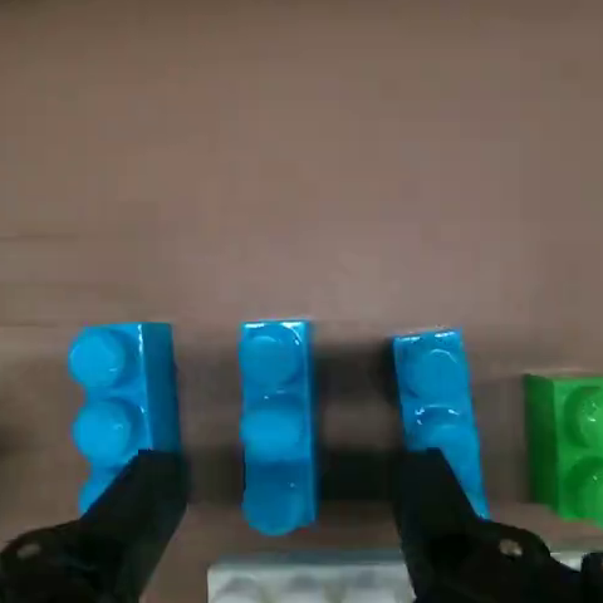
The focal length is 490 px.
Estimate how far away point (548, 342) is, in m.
0.25
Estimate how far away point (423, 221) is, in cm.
26.2
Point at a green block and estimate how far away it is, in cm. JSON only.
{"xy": [583, 446], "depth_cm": 20.8}
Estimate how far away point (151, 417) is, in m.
0.23
